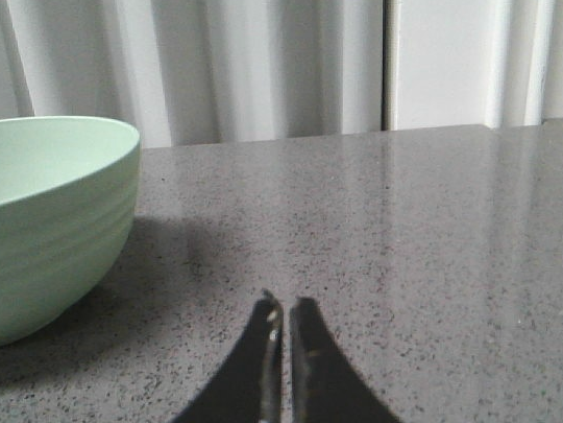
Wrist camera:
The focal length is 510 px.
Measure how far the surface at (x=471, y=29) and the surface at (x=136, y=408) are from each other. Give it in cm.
~54.3 cm
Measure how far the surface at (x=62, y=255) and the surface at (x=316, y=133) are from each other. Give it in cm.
~46.7 cm
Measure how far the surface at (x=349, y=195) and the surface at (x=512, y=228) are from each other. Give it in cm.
~13.5 cm
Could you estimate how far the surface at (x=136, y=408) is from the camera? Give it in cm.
~23.3 cm
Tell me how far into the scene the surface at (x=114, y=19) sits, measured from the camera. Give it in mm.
~602 mm
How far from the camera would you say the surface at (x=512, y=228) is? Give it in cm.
~37.1 cm
